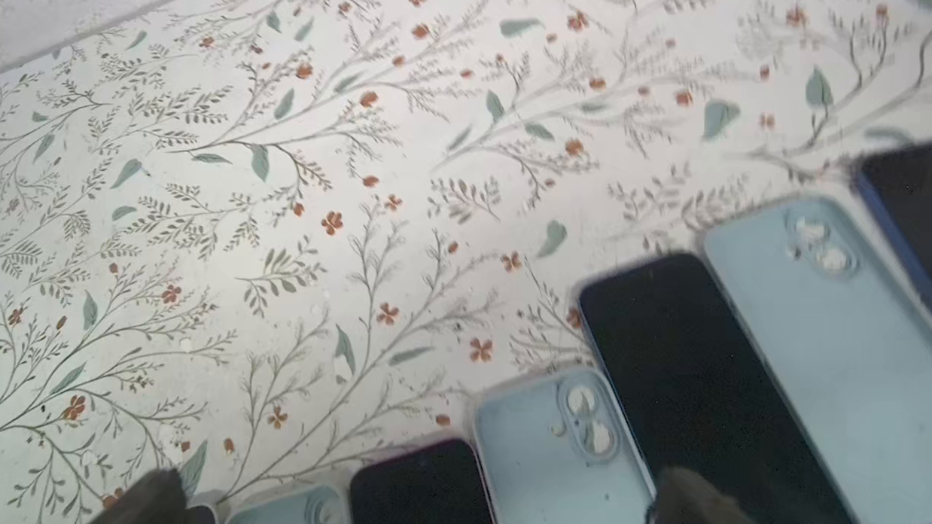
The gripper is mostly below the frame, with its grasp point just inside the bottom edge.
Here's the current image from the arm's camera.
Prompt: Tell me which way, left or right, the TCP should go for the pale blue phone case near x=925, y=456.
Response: right

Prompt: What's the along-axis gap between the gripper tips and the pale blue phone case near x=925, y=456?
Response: about 3.6 inches

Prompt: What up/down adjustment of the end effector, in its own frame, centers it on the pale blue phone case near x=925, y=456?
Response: 4.1 inches down

